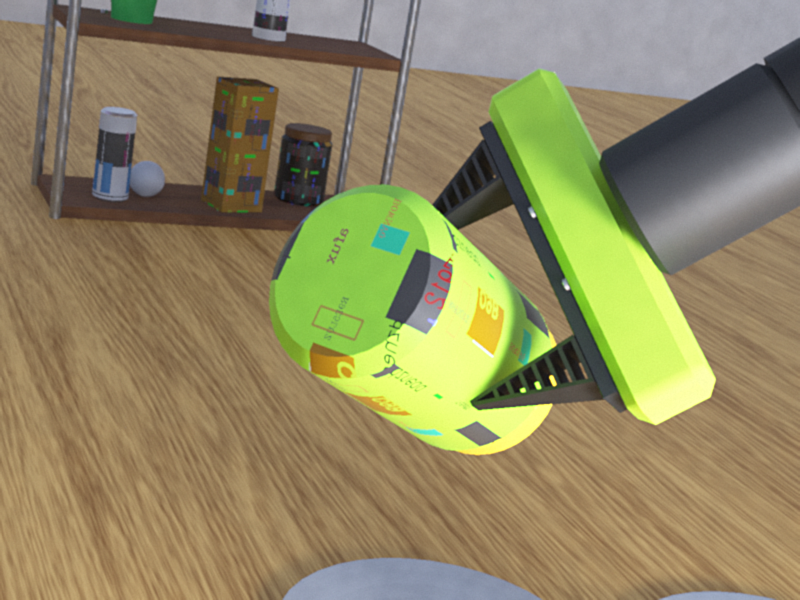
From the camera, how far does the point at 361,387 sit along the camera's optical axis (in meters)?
0.474

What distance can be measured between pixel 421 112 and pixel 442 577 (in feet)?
8.085

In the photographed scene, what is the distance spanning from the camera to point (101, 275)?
1.719 meters

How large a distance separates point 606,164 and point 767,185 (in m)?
0.057

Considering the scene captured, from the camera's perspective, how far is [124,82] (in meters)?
3.126

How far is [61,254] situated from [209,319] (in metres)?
0.276

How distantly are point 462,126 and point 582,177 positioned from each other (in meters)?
2.859

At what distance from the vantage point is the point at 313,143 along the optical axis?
2.152 m

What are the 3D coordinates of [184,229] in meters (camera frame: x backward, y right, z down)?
(-1.994, -0.319, -0.104)

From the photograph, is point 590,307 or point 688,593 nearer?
point 590,307

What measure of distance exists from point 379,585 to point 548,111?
0.614 metres

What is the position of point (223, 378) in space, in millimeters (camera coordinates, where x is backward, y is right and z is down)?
(-1448, -189, 84)

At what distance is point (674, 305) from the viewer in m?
0.478

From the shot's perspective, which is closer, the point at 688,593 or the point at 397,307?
the point at 397,307

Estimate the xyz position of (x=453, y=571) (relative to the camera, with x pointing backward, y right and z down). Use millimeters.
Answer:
(-1086, 43, 218)

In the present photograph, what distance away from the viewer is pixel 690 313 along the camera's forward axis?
2019 mm

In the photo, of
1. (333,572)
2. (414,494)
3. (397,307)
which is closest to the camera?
(397,307)

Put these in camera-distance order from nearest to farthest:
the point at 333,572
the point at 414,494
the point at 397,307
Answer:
the point at 397,307 < the point at 333,572 < the point at 414,494

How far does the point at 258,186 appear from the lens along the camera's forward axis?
207.7 cm

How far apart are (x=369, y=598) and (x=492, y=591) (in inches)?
4.00

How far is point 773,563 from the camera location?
48.70 inches

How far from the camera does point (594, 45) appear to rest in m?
4.512
